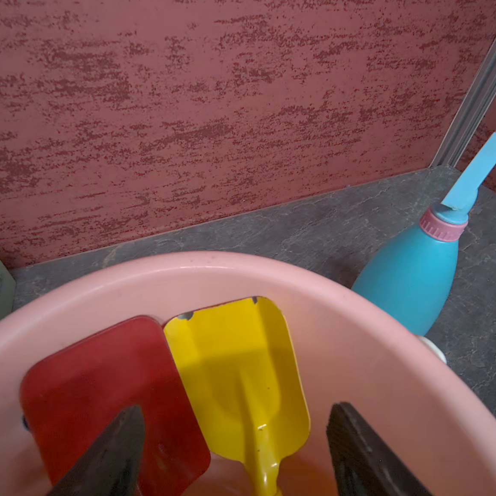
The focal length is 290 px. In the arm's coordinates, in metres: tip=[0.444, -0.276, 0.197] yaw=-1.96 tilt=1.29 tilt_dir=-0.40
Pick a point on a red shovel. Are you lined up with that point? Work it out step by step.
Red shovel: pixel (104, 391)
Spot straight below the gripper: (228, 485)
Offset right in the picture ≈ -0.060 m
Offset up in the picture ≈ 0.023 m
Picture right, in the arm's axes = (cos(yaw), sin(yaw)) = (cos(-1.96), sin(-1.96)) = (-0.379, -0.925)
Picture up, in the arm's axes = (-sin(yaw), cos(yaw)) = (0.925, -0.379)
Move = offset right × picture right + offset up × picture up = -0.060 × (-0.379, -0.925) + 0.023 × (0.925, -0.379) = (0.044, 0.047) m
New position = tip + move = (0.444, -0.276) + (0.044, 0.047) = (0.488, -0.229) m
Length of the move = √(0.044² + 0.047²) = 0.064 m
Lined up (within 0.02 m)? 0.064 ≥ 0.02, so no
